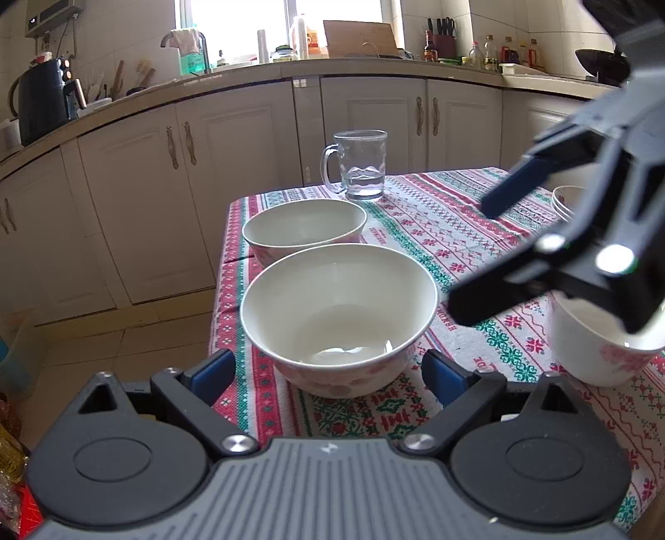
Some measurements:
- I'd like the distance from the camera to the surface at 264,40. In cm, please.
- 100.2 cm
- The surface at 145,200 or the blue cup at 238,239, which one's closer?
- Not in frame
- Determine whether the surface at 114,337 or the striped tablecloth at 449,233 is closer to the camera.
- The striped tablecloth at 449,233
